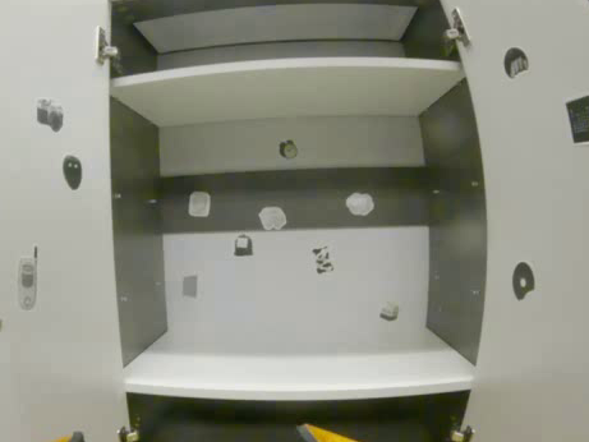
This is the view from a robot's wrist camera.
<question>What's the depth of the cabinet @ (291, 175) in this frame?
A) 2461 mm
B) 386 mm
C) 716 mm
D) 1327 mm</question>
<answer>C</answer>
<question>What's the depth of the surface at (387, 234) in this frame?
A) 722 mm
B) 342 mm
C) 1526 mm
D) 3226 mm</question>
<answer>A</answer>
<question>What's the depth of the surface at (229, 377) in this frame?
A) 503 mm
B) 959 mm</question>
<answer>A</answer>
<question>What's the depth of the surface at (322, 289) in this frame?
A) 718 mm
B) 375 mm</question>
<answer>A</answer>
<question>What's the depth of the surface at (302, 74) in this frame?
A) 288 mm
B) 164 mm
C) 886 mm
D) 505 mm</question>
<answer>D</answer>
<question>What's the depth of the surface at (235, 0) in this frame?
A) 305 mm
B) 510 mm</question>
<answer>B</answer>
